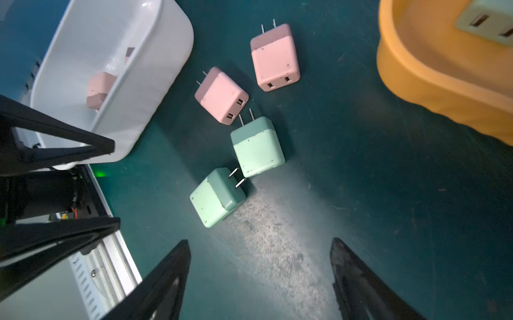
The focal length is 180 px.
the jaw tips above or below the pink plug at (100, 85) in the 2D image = Below.
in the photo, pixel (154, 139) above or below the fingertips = Above.
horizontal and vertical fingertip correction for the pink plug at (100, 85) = Left 23 cm, up 5 cm.
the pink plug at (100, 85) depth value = 26 cm.
